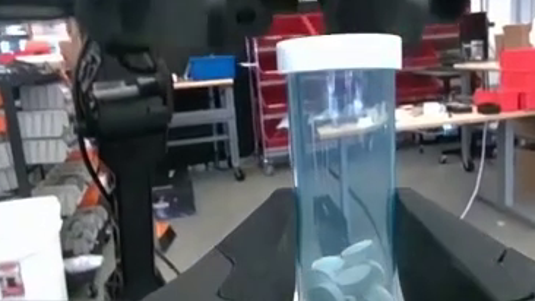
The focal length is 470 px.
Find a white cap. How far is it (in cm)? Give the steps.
Position in the image: (357, 50)
Opposite edges: (278, 54), (401, 50)
Span in pixels = sqrt((401 - 278)^2 + (54 - 50)^2) = 123 px
Physical span: about 2.5 cm
Depth = focal length * physical span / span in pixels = 470 * 2.5 / 123 = 9.6 cm
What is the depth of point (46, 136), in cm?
235.1
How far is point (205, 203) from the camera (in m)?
3.801
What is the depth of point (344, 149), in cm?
9.6
